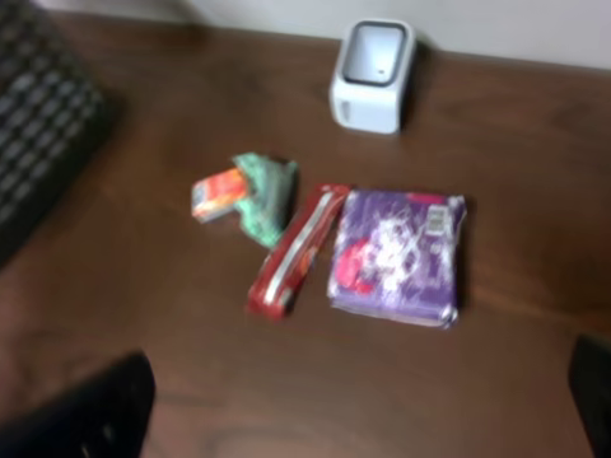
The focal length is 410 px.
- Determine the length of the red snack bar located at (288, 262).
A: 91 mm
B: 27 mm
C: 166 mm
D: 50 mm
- C: 166 mm
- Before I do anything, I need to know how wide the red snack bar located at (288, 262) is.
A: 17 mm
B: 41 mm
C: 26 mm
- B: 41 mm
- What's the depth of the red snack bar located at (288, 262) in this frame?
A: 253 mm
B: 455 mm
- B: 455 mm
